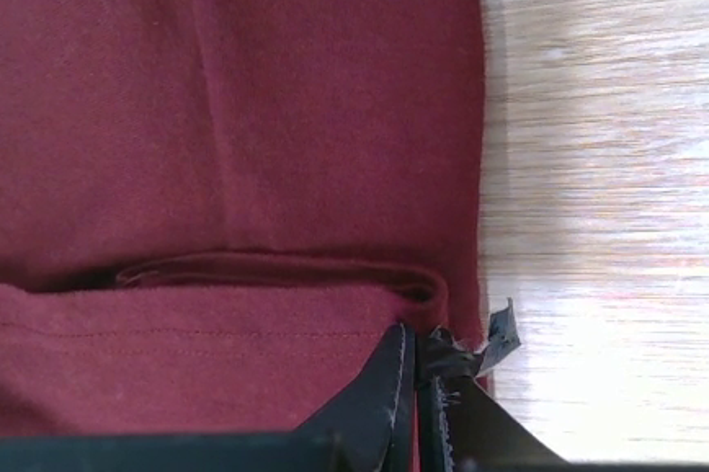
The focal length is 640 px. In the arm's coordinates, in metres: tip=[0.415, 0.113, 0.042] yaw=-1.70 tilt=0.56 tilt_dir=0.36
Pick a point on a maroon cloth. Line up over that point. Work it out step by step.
Maroon cloth: at (193, 90)
Going straight down, the gripper lands at: (433, 318)
Offset right in the picture ≈ -0.063 m
Offset up in the picture ≈ 0.053 m
Picture right, in the arm's axes = (cos(yaw), sin(yaw)) = (cos(-1.70), sin(-1.70)) = (-0.129, -0.992)
Picture up, in the arm's axes = (-sin(yaw), cos(yaw)) = (0.992, -0.129)
Move = offset right * picture right + offset up * picture up = -0.063 * (-0.129, -0.992) + 0.053 * (0.992, -0.129) = (0.061, 0.056) m
Target = tip + move = (0.415, 0.113) + (0.061, 0.056) = (0.476, 0.169) m
Distance to move = sqrt(0.061^2 + 0.056^2) = 0.083 m
Lined up before the move (within 0.02 m)? 0.083 >= 0.02, so no
